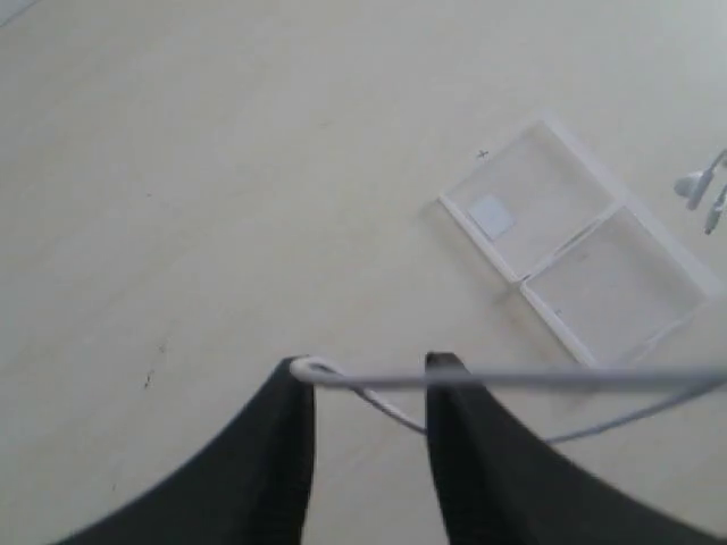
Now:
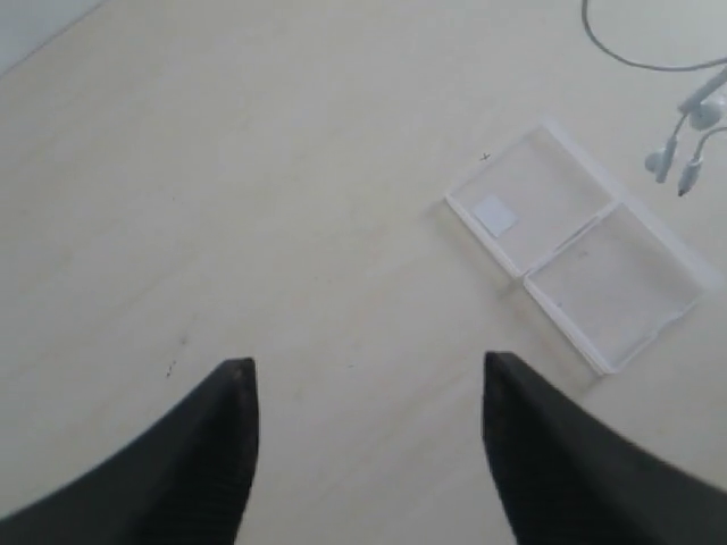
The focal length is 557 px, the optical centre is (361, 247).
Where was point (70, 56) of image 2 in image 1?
[31, 32]
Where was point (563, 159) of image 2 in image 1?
[564, 157]
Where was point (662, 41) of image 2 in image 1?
[670, 31]
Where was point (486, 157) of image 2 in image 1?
[483, 153]
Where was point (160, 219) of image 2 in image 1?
[134, 216]
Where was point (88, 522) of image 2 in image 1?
on the gripper
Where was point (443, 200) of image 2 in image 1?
[437, 200]
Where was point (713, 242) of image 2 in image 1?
[716, 247]
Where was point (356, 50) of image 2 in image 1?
[345, 32]
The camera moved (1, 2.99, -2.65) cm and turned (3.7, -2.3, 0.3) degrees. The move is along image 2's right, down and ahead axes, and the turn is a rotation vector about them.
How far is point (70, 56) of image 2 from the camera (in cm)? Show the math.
Same point in image 1: (31, 32)
Lens distortion: small
Corrected for the turn = (31, 32) rotated by (-3.7, 2.3, -0.3) degrees = (66, 78)
Parallax in y = 78 − 56 = 22 px
Pixels from centre = 78 − 247 = -169 px
Depth = (focal length × move down − pixels from centre × move ahead) / parallax = (557 × 2.99 − (-169) × (-2.65)) / 22 = (1665.43 − 447.85) / 22 = 1217.58 / 22 = 55.3 cm
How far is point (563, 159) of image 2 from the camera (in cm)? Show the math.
Same point in image 1: (564, 157)
Lens distortion: small
Corrected for the turn = (564, 157) rotated by (-3.7, 2.3, -0.3) degrees = (587, 191)
Parallax in y = 191 − 159 = 32 px
Pixels from centre = 191 − 247 = -56 px
Depth = (focal length × move down − pixels from centre × move ahead) / parallax = (557 × 2.99 − (-56) × (-2.65)) / 32 = (1665.43 − 148.4) / 32 = 1517.03 / 32 = 47.4 cm
